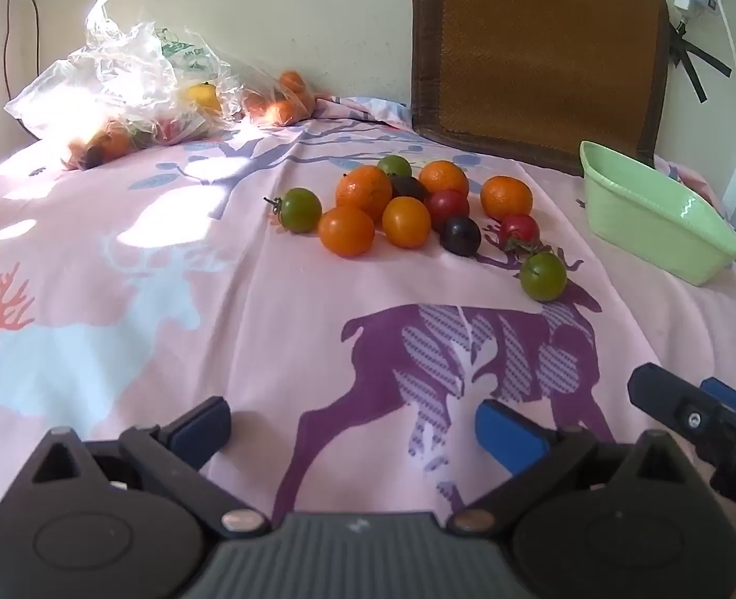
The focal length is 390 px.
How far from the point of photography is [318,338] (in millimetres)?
177

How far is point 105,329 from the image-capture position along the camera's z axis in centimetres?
16.4

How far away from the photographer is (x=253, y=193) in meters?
0.273

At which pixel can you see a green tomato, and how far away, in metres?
(543, 276), 0.202 metres

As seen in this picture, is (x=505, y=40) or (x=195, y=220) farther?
(x=505, y=40)

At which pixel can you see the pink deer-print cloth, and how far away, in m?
[244,330], 0.175 m

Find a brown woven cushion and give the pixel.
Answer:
(538, 51)

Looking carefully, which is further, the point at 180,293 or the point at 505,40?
the point at 505,40

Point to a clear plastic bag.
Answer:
[139, 83]

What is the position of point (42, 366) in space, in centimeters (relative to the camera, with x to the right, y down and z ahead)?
(-16.0, 3.2, 14.1)

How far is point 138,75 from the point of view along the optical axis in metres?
0.324

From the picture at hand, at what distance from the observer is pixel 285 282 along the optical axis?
0.203 meters

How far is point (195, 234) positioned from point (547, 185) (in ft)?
1.085

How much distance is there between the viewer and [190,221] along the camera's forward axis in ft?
0.787

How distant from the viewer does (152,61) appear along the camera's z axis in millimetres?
320

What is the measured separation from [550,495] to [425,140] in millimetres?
439

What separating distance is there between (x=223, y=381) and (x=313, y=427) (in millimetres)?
44

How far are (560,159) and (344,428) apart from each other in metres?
0.450

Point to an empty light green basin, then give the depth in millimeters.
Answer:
(659, 214), 234 millimeters

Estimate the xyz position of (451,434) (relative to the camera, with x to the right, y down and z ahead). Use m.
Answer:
(0.033, 0.053, 0.145)

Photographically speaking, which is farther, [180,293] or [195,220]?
[195,220]

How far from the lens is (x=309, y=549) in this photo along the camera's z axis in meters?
0.051
